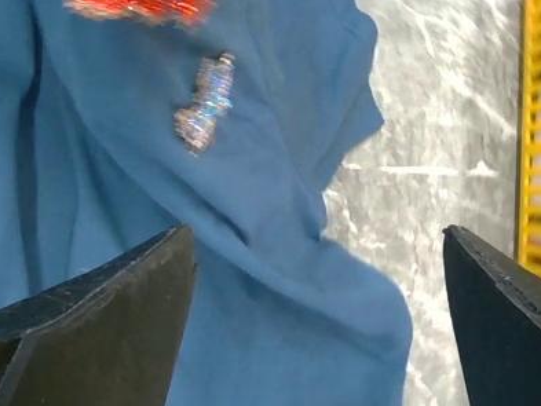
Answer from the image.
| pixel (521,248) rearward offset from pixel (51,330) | 12 inches |
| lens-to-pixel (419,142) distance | 15 inches |
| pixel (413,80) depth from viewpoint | 15 inches |
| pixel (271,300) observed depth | 14 inches |
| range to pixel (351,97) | 14 inches |
